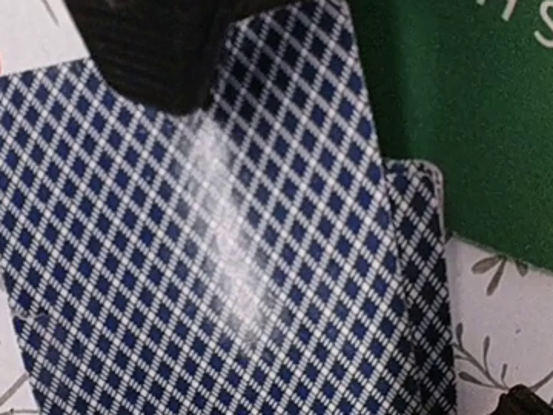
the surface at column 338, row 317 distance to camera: 7.2 cm.
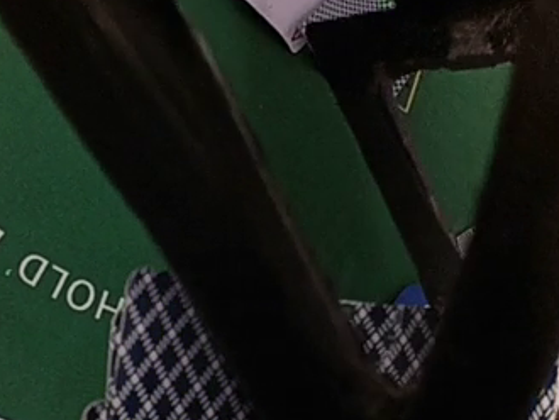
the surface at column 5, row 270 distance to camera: 17.4 cm.
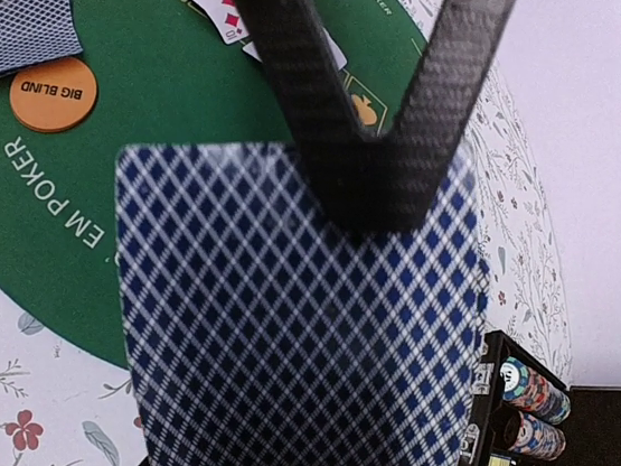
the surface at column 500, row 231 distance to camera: 39.7 cm.
